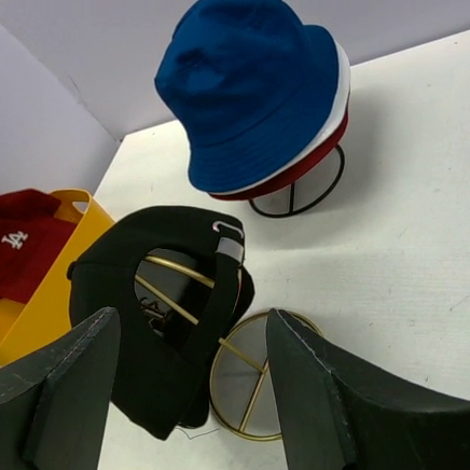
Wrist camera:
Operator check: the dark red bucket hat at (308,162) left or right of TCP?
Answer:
right
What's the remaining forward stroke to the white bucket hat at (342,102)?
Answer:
347mm
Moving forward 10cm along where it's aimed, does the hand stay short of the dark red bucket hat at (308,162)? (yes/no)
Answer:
yes
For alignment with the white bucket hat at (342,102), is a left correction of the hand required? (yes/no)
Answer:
no
